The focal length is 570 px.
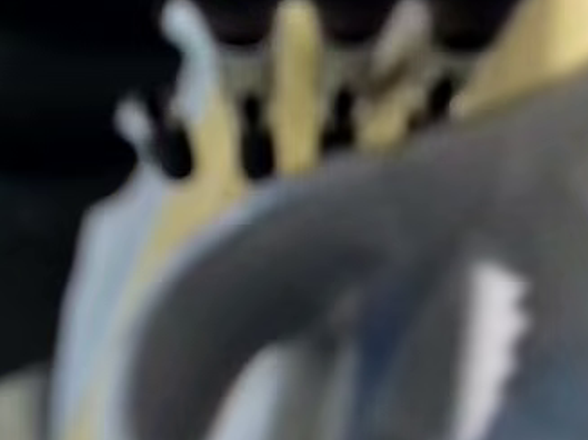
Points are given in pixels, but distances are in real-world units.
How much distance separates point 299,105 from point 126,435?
7.1 cm

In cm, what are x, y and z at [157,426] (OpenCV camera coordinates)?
(-2.6, 4.0, 10.7)

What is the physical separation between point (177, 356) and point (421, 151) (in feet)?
0.21

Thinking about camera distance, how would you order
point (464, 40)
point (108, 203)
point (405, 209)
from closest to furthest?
point (108, 203) < point (464, 40) < point (405, 209)

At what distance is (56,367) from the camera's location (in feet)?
0.27

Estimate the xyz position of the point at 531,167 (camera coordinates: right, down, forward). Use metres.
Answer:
(0.066, -0.014, 0.158)

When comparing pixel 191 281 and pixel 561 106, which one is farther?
pixel 561 106

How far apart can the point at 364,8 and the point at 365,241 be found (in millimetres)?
57

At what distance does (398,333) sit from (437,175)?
49 mm

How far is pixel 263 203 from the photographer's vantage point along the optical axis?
0.368 ft

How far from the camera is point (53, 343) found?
7.9 centimetres

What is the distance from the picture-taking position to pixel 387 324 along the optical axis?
0.503 ft

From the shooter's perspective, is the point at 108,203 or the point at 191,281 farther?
the point at 191,281

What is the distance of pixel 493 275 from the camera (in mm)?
157

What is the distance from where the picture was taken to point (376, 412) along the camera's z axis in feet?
0.49

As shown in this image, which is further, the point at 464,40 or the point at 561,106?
the point at 561,106

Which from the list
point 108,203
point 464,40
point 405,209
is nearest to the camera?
point 108,203

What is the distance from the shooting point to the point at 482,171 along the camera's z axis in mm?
137

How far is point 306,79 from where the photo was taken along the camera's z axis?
0.379ft

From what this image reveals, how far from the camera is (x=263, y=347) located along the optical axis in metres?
0.14

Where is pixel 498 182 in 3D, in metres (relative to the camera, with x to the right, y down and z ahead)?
(0.056, -0.010, 0.156)

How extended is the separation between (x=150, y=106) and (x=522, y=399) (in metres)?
0.12
